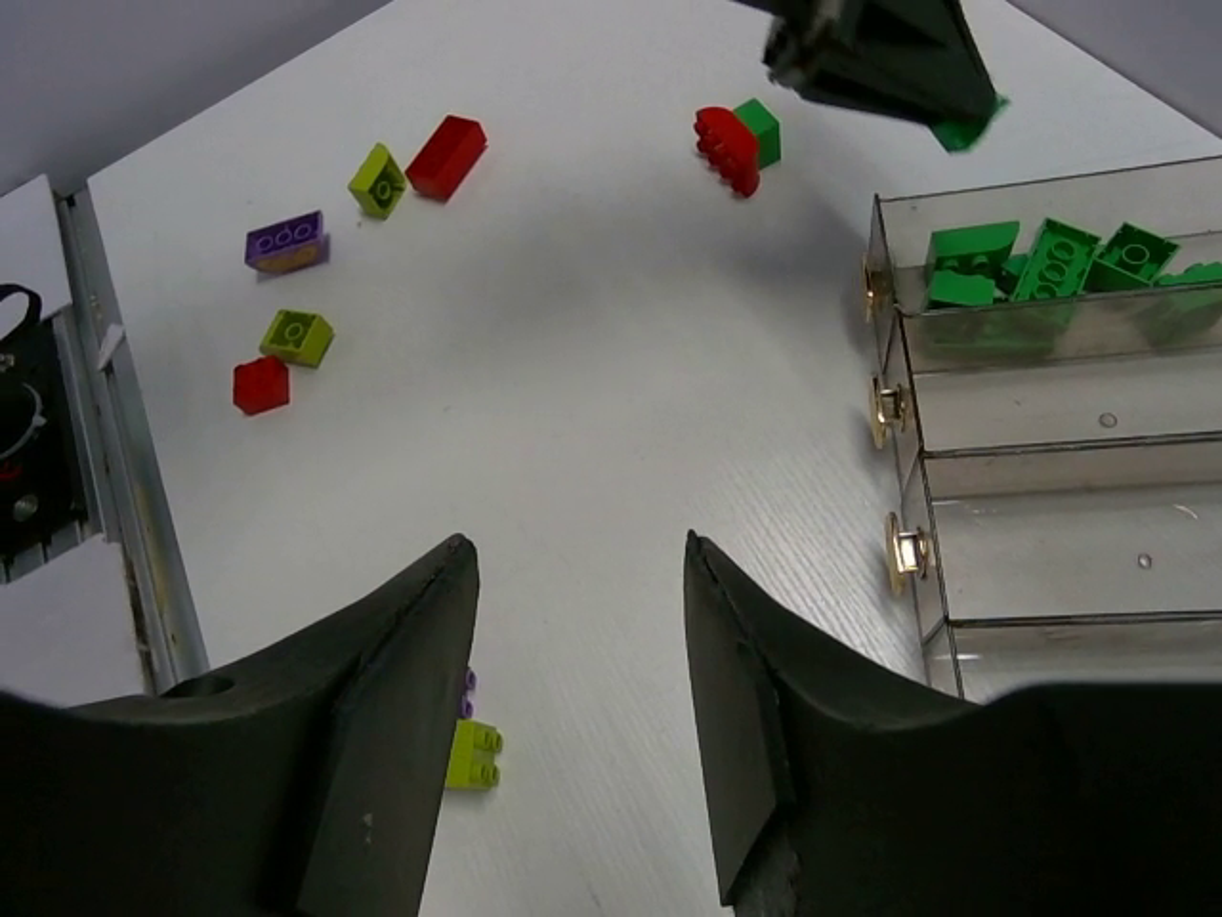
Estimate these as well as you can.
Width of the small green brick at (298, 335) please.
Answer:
4.4 centimeters
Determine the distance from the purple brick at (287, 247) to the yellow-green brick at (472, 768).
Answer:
41.4 centimeters
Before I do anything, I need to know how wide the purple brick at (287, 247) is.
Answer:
4.0 centimeters
